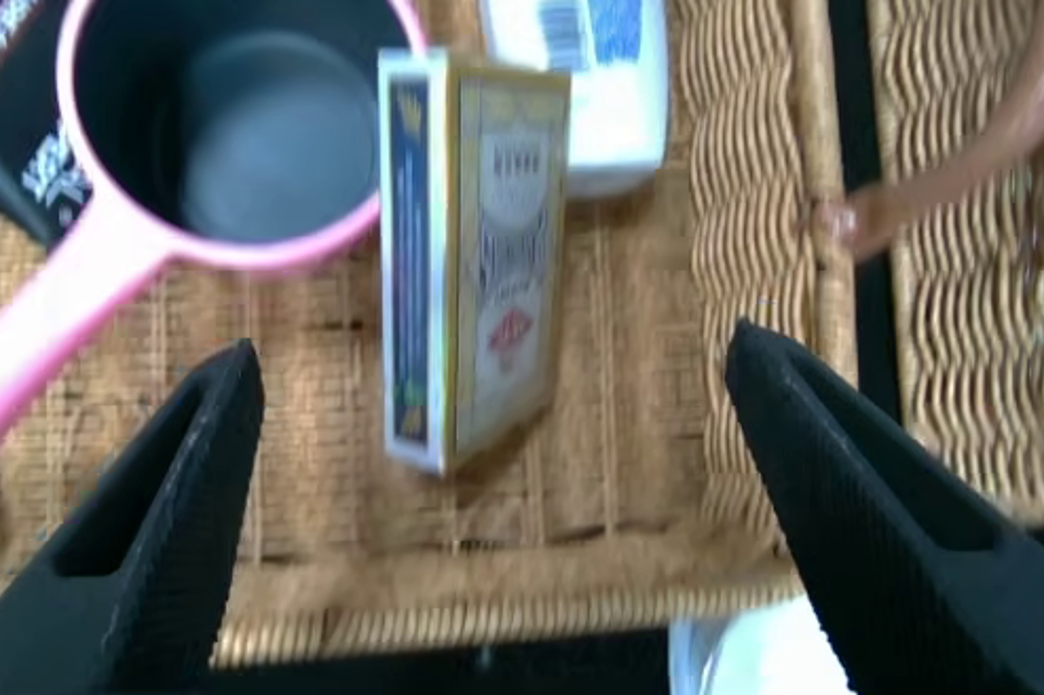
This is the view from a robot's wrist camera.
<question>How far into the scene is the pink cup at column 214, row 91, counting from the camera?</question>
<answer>0.189 meters</answer>
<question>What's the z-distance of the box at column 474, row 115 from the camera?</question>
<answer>0.149 meters</answer>
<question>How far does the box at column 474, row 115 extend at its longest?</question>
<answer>0.100 meters</answer>
